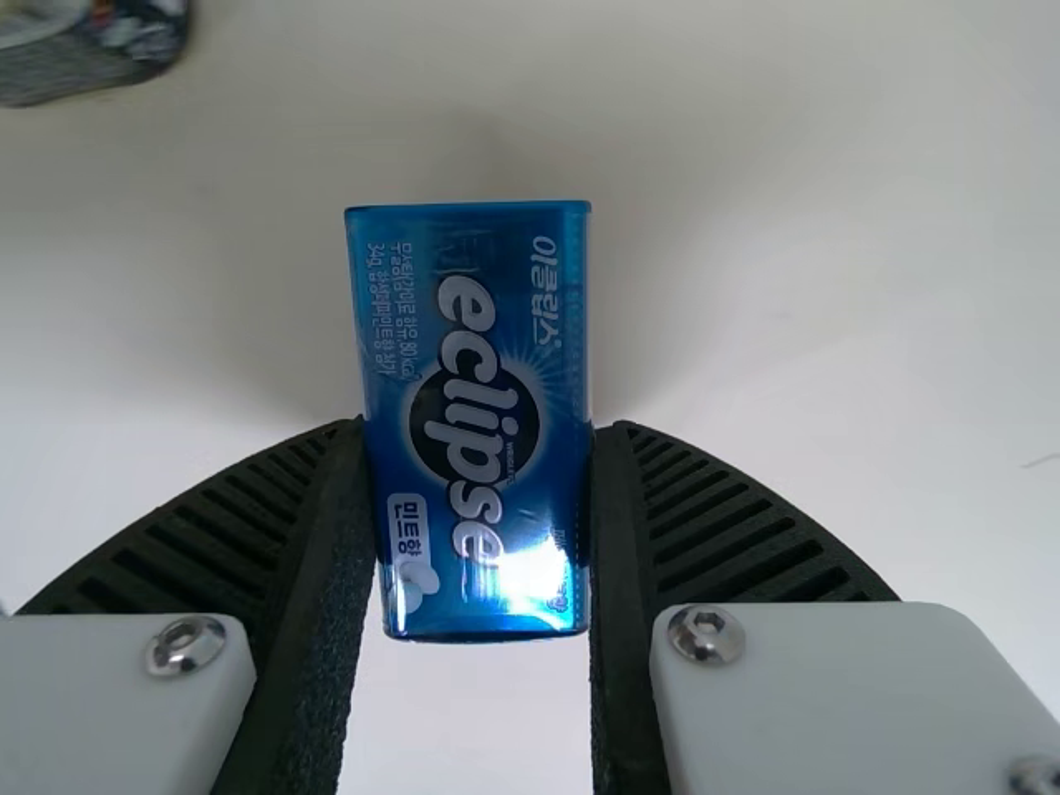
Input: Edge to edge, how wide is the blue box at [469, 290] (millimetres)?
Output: About 36 millimetres.
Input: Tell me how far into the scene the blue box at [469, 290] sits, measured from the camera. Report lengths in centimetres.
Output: About 9.9 centimetres.
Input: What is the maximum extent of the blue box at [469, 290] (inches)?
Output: About 2.8 inches.
